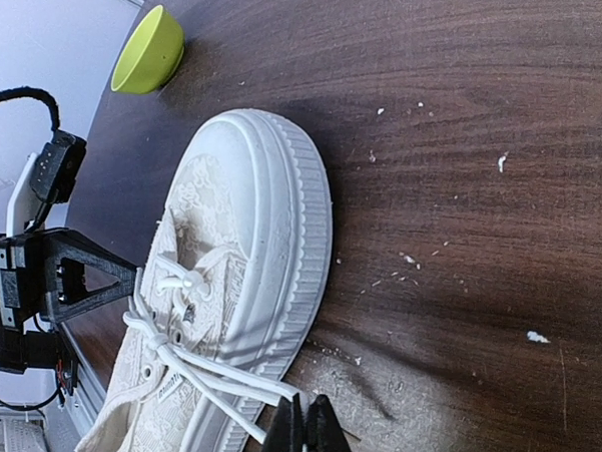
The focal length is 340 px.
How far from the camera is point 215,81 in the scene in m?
0.273

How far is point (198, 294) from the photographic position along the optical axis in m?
0.145

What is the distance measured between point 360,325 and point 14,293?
222 millimetres

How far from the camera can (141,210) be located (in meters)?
0.314

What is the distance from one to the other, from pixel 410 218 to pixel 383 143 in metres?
0.040

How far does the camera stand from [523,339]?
0.101m

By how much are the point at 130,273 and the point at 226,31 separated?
0.777ft

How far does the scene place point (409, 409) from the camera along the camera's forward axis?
122mm

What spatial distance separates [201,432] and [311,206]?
11.7 centimetres

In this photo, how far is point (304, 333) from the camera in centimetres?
15.7

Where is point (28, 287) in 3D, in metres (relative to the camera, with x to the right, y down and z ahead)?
(-0.193, 0.043, 0.184)

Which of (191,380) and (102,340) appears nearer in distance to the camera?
(191,380)

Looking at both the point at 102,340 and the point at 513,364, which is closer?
the point at 513,364

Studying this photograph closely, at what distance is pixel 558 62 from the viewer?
10.6cm

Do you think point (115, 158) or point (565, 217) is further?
point (115, 158)

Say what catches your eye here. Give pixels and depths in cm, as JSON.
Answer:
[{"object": "knot", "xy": [153, 334], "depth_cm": 14.4}, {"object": "shoe", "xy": [240, 229], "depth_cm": 13.9}]

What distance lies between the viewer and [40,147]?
54.7 cm

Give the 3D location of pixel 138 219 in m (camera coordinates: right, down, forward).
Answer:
(-0.162, -0.006, 0.314)
